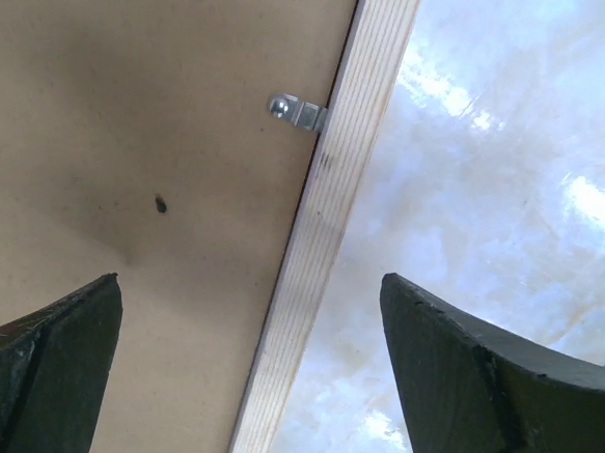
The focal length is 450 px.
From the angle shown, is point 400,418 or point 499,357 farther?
point 400,418

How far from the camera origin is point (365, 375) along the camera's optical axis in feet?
0.645

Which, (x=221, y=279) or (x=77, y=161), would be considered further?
(x=221, y=279)

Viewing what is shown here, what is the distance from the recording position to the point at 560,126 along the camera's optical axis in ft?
0.536

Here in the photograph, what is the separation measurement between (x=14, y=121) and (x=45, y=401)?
10.1cm

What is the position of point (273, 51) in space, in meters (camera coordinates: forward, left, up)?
(0.145, 0.010, 0.057)

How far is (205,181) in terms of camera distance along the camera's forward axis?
159mm

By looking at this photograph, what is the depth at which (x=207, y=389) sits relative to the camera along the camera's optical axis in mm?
192

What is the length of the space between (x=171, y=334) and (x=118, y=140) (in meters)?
0.081

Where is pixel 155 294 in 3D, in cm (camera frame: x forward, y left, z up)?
(17.3, 5.8, -2.7)

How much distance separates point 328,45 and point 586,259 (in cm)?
13.1

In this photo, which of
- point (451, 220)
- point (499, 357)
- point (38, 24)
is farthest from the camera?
point (451, 220)

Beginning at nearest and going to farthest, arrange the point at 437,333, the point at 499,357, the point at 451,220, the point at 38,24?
the point at 499,357 → the point at 437,333 → the point at 38,24 → the point at 451,220

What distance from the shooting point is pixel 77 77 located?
0.464 feet

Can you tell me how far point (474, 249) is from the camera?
0.585ft

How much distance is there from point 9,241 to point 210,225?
0.076 m

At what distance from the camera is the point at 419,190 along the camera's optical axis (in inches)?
6.58

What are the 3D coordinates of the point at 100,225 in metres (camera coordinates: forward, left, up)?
(0.160, 0.075, 0.000)

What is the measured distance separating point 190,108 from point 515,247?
132mm

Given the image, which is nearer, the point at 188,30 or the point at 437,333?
the point at 437,333

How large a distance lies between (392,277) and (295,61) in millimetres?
76

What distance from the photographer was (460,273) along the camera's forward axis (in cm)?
18.2

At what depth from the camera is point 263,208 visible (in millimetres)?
164
